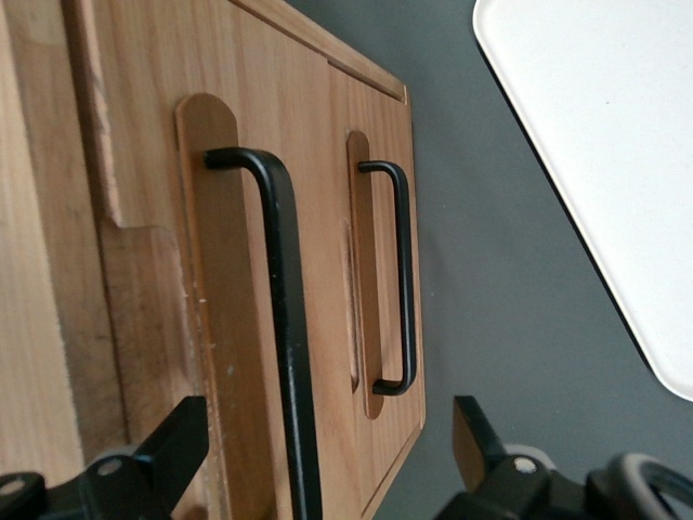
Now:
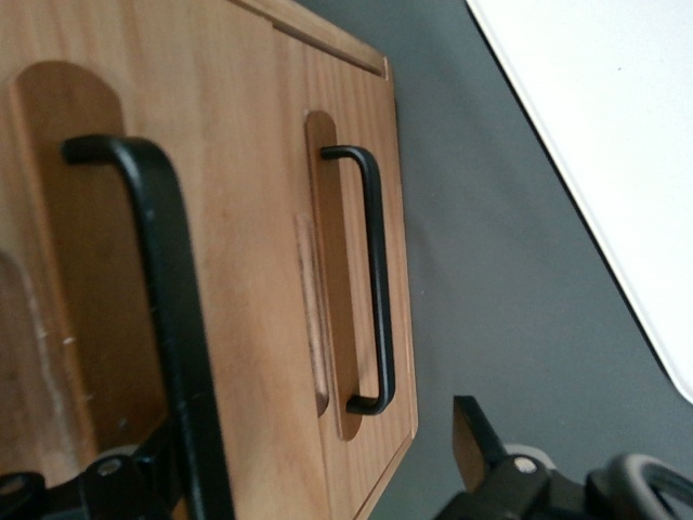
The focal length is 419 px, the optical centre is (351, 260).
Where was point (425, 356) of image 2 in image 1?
[433, 353]
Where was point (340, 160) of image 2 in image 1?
[372, 173]
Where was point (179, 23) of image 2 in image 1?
[268, 61]
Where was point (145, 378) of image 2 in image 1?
[246, 337]
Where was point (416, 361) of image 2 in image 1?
[425, 357]
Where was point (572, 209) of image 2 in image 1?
[567, 221]
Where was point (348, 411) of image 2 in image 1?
[373, 392]
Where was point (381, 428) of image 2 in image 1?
[397, 413]
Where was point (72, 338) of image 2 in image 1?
[204, 299]
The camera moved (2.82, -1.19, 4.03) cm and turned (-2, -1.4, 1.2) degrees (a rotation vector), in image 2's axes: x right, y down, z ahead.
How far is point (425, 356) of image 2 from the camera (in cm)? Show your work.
Same point in image 1: (433, 353)
Lens distortion: small
With the camera's turn undone = (433, 353) rotated by (2, 1.4, -1.2) degrees = (445, 336)
Shift in x = 445 − 425 = 20 px
Pixels from centre = 445 − 351 = 94 px
Depth = (focal length × move right − pixels from centre × move ahead) ÷ shift = (419 × 2.82 − 94 × 4.03) ÷ 20 = (1181.58 − 378.82) ÷ 20 = 802.76 ÷ 20 = 40.1 cm
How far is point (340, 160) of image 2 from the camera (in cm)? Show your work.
Same point in image 1: (372, 173)
Lens distortion: small
With the camera's turn undone = (372, 173) rotated by (2, 1.4, -1.2) degrees = (380, 157)
Shift in x = 380 − 340 = 40 px
Pixels from centre = 380 − 351 = 29 px
Depth = (focal length × move right − pixels from centre × move ahead) ÷ shift = (419 × 2.82 − 29 × 4.03) ÷ 40 = (1181.58 − 116.87) ÷ 40 = 1064.71 ÷ 40 = 26.6 cm
